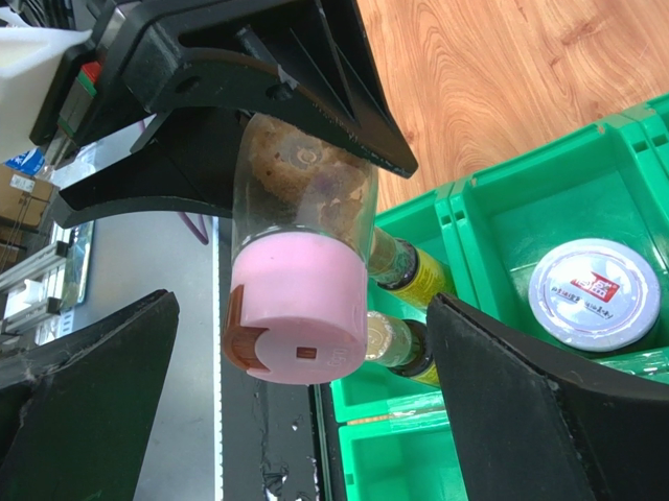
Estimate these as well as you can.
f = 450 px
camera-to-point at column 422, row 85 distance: 48 centimeters.
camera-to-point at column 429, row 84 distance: 48 centimeters.
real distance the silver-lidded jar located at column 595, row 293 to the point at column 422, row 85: 31 centimeters.
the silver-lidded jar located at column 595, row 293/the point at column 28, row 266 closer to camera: The silver-lidded jar located at column 595, row 293.
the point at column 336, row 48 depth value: 16 centimeters.
